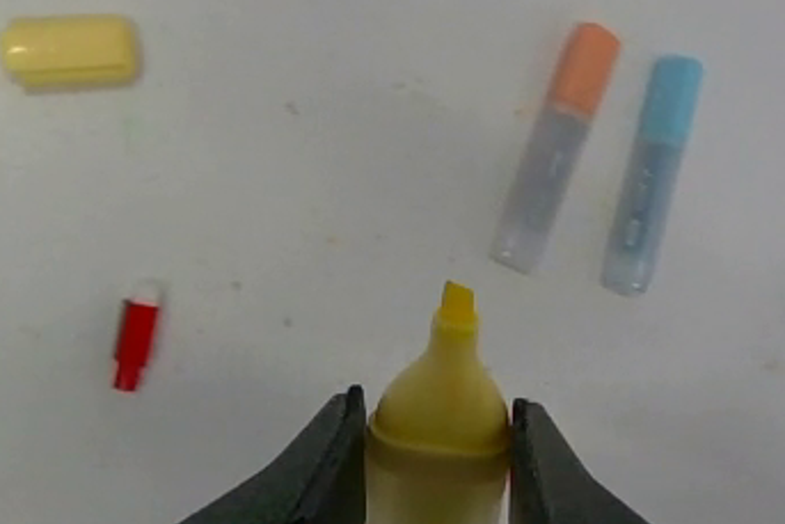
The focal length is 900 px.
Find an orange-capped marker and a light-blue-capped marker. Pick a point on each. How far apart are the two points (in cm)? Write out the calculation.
Orange-capped marker: at (587, 60), depth ≈ 41.2 cm
Light-blue-capped marker: at (669, 110), depth ≈ 43.7 cm
Gap in the image plane ≈ 4.7 cm
Depth gap = 43.7 − 41.2 = 2.5 cm
Straight-line distance = √(gap in the image plane² + depth gap²) = √(4.7² + 2.5²) = 5.3 cm
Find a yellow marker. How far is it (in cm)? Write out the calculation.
Location: (49, 53)
Edges: (69, 17), (69, 88)
Size in the image = 88 − 17 = 71 px
True size ≈ 2.4 cm
Depth = focal length × true size / size in the image = 900 × 2.4 / 71 = 30.4 cm
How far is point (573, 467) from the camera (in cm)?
11.1
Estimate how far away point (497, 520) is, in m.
0.150
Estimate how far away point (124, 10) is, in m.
0.333
